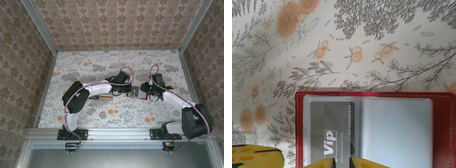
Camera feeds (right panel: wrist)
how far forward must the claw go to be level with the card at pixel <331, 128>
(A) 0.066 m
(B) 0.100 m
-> A
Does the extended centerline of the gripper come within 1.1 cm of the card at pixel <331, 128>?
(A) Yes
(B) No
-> B
